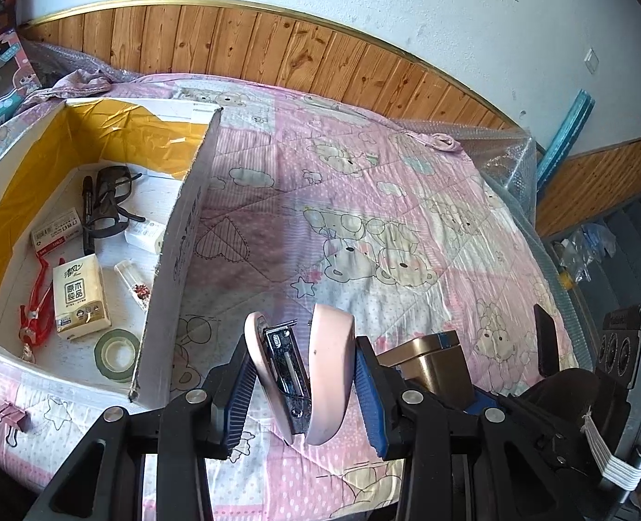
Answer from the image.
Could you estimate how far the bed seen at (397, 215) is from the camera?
About 0.473 metres
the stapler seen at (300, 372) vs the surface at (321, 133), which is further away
The surface at (321, 133)
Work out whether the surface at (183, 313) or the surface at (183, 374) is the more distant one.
The surface at (183, 313)
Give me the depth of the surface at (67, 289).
About 0.186 metres
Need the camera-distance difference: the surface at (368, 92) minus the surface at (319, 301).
About 0.364 metres
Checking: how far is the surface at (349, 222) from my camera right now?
About 0.419 metres
